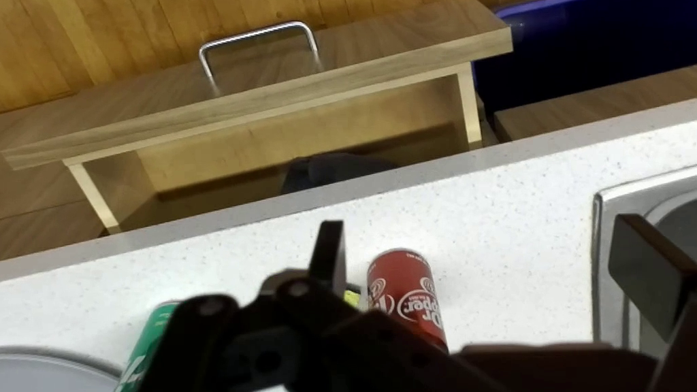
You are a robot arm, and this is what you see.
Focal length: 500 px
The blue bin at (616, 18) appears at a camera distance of 678 mm.
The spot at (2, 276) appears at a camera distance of 447 mm.
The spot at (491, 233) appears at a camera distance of 432 mm.
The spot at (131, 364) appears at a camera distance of 400 mm.
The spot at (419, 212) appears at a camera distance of 420 mm.
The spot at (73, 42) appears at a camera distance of 1204 mm.
